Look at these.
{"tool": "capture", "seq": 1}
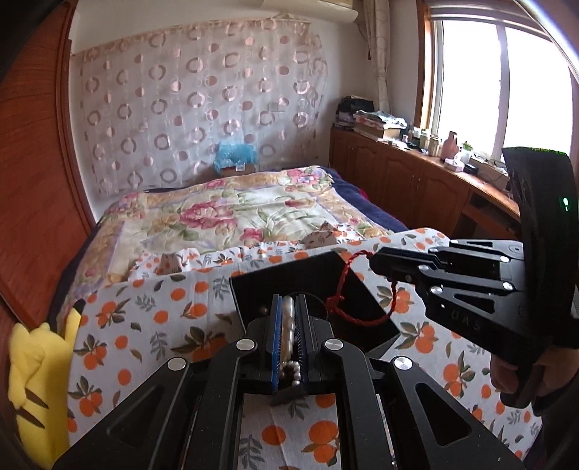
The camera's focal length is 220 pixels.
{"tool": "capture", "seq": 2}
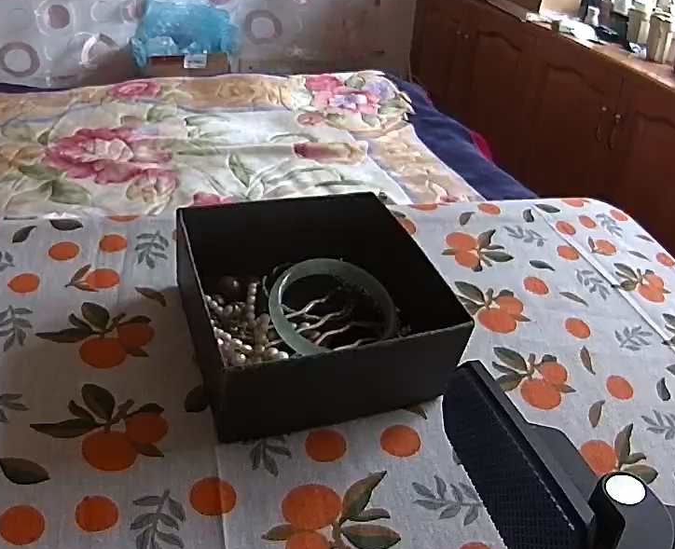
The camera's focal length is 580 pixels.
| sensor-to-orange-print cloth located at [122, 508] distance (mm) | 227 |
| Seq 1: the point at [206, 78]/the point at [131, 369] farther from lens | point at [206, 78] |
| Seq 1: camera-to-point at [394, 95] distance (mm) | 1562 |
